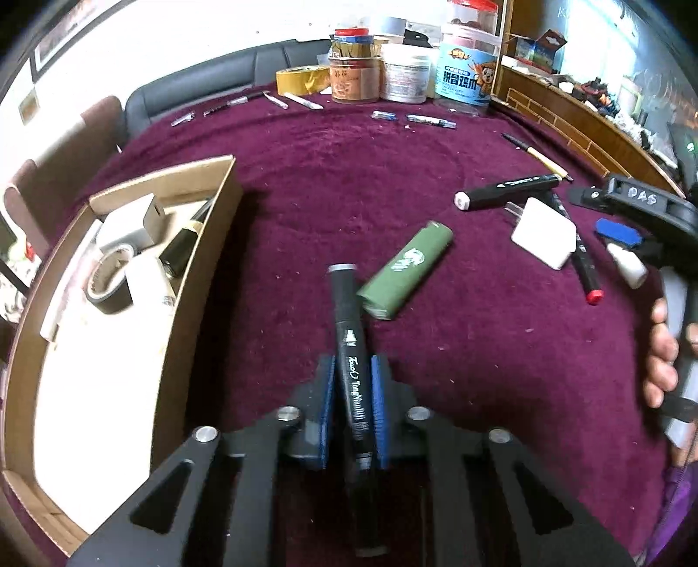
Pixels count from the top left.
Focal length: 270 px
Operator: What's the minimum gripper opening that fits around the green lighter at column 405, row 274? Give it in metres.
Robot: Looks like 0.021 m.
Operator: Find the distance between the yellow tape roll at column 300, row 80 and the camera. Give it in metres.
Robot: 0.362 m, roughly.
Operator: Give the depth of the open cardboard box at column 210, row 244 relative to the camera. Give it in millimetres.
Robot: Roughly 141 mm.
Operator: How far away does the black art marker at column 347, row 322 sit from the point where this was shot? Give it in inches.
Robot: Close to 4.9 in.
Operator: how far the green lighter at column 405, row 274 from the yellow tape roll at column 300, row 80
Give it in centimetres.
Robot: I'd say 44.8 cm.
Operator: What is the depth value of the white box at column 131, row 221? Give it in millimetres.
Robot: 151 mm or so.
